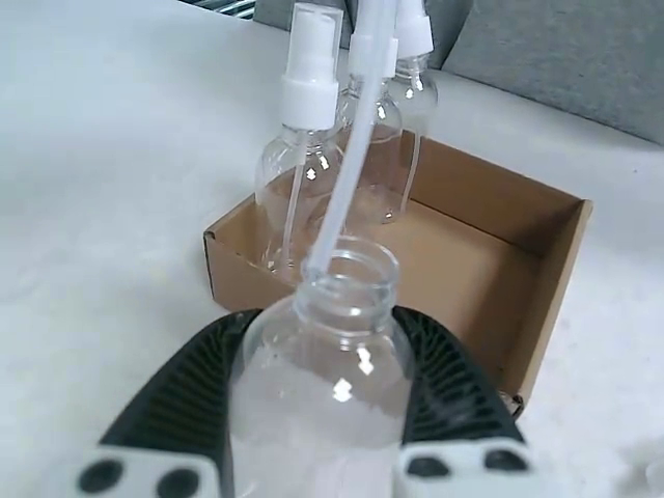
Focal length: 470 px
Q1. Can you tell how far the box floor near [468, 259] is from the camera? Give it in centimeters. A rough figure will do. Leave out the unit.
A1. 32

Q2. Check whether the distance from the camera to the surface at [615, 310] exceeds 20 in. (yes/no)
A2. No.

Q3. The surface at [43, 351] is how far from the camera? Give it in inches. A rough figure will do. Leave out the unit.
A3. 9

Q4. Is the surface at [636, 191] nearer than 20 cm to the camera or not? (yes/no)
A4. No.

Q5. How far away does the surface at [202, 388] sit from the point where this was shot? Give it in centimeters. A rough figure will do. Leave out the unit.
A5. 10

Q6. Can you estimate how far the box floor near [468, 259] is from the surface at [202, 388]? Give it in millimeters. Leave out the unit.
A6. 257

